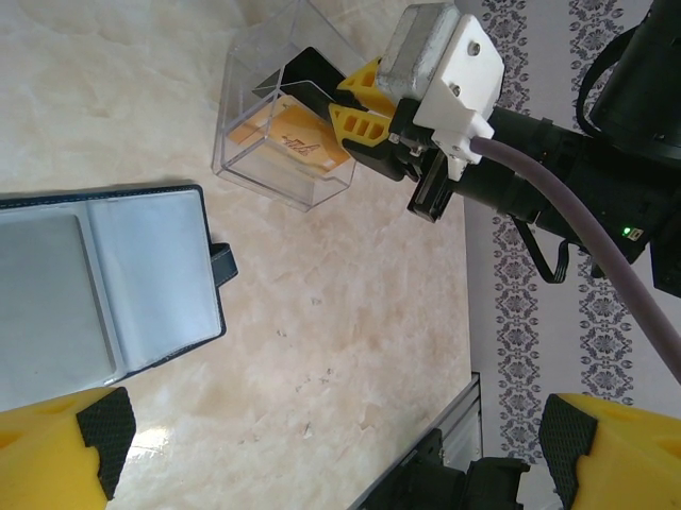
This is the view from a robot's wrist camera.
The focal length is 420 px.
the dark navy card holder at 106,287 depth value:
218 millimeters
sensor-to-dark credit card at 309,69 distance:
279 millimeters
the surface at 71,424 camera distance:
74 millimeters
farther from lens, the surface at 153,377 or the tan-orange credit card at 293,138:
the tan-orange credit card at 293,138
true distance the surface at 71,424 to the surface at 537,341:
760 millimeters
